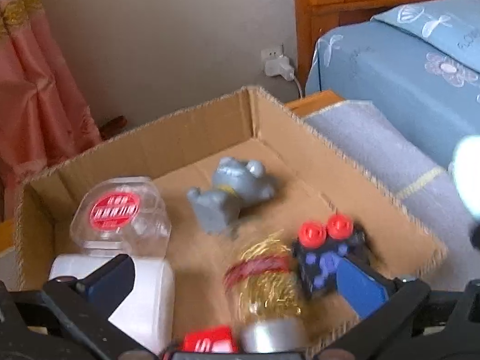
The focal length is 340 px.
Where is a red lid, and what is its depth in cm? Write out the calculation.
Position in the image: (312, 233)
Endpoints: (298, 234), (326, 234)
Size in the image = 326 − 298 = 28 px
Actual size ≈ 1.9 cm
Depth = focal length × actual size ÷ size in the image = 340 × 1.9 ÷ 28 = 23.1 cm
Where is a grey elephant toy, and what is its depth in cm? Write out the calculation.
Position in the image: (241, 185)
Endpoints: (195, 214), (263, 166)
Size in the image = √((263 − 195)² + (214 − 166)²) = 83 px
Actual size ≈ 6.7 cm
Depth = focal length × actual size ÷ size in the image = 340 × 6.7 ÷ 83 = 27.4 cm
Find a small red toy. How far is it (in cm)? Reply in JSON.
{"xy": [218, 340], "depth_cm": 18.4}
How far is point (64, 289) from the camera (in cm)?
8.6
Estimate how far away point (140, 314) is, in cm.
18.7
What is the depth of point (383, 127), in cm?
38.0
